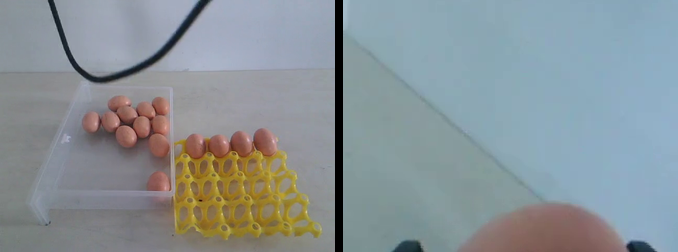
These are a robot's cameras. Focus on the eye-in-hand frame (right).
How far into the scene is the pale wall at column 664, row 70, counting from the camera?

About 48.6 centimeters.

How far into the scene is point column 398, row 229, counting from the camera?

About 59.6 centimeters.

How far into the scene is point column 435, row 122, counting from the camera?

About 76.0 centimeters.

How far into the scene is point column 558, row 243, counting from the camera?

About 9.0 centimeters.

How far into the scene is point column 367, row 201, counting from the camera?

About 61.8 centimeters.

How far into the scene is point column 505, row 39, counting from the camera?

About 60.3 centimeters.

